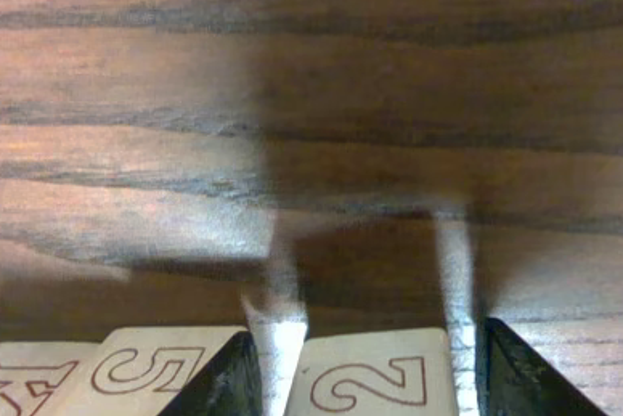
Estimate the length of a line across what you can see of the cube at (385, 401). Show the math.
Real span ≈ 2.8 cm
Edges: (289, 401), (455, 401)
Apparent span = 455 − 289 = 166 px
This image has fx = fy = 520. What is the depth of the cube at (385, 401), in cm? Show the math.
Depth = focal length × real span ÷ apparent span = 520 × 2.8 ÷ 166 = 8.8 cm
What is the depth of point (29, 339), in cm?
11.4
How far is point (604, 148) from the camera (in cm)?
9.0
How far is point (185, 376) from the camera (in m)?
0.10
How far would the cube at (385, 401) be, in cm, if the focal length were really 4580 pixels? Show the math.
Depth = focal length × real span ÷ apparent span = 4580 × 2.8 ÷ 166 = 77.3 cm
